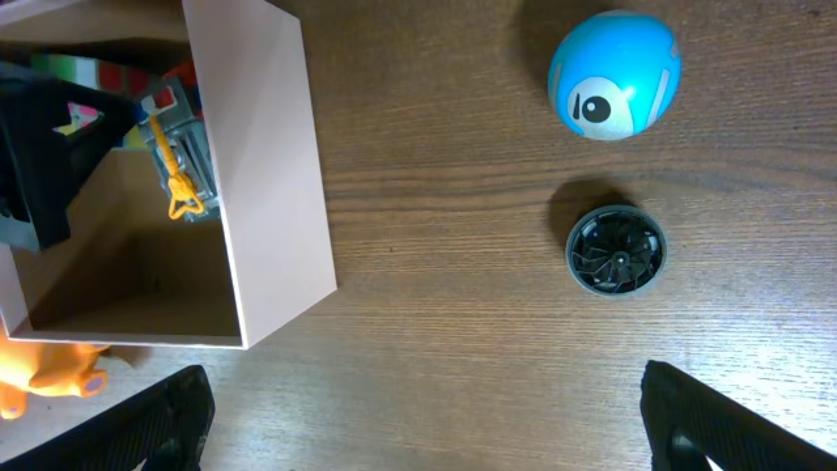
what's the forward distance to the gripped orange toy from the fingertips along the tool axis
(Unit: centimetres) Round it. Number only.

19

The gripped orange toy, relative to the gripper: left side or right side?

left

